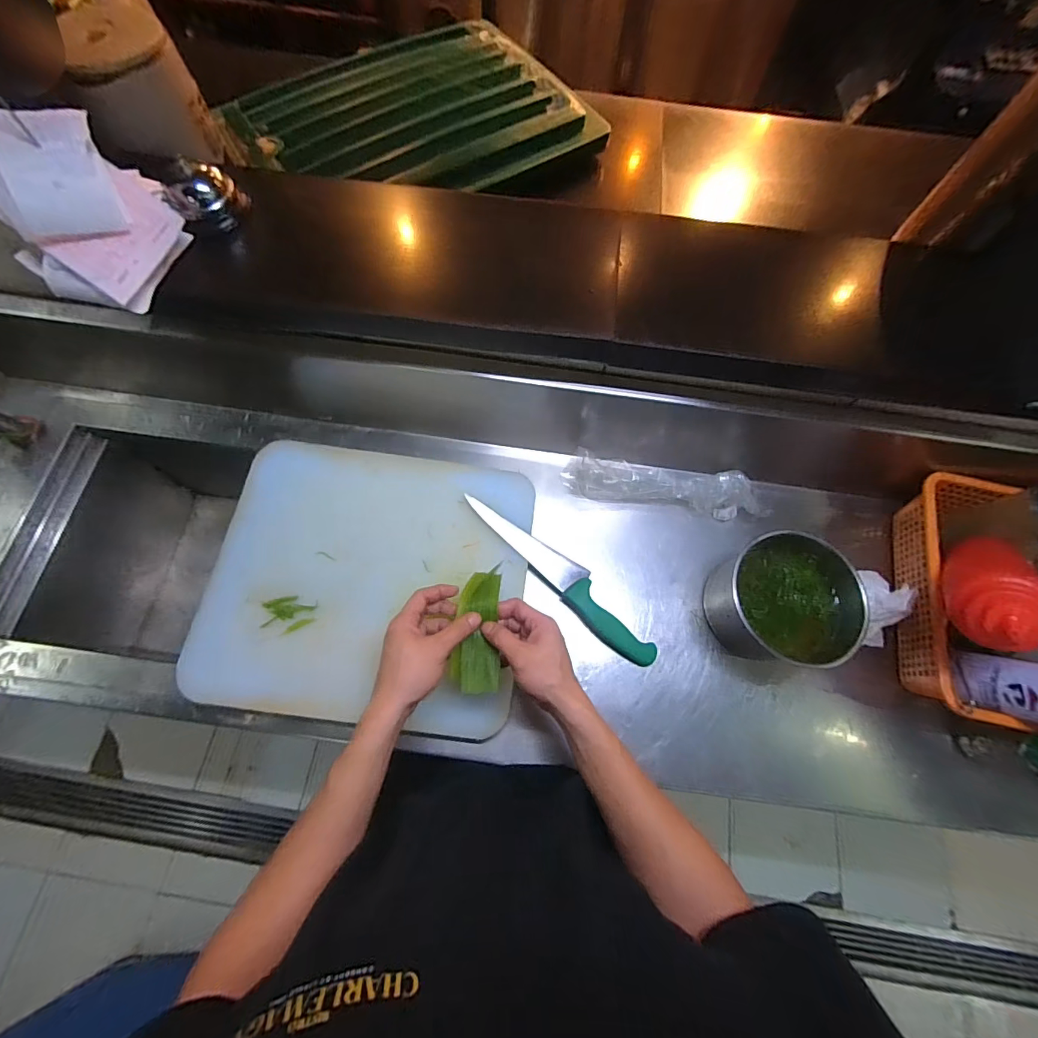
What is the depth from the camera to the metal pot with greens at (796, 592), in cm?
57.2
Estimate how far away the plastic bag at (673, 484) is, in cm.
64.0
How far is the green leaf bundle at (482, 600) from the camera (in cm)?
48.2
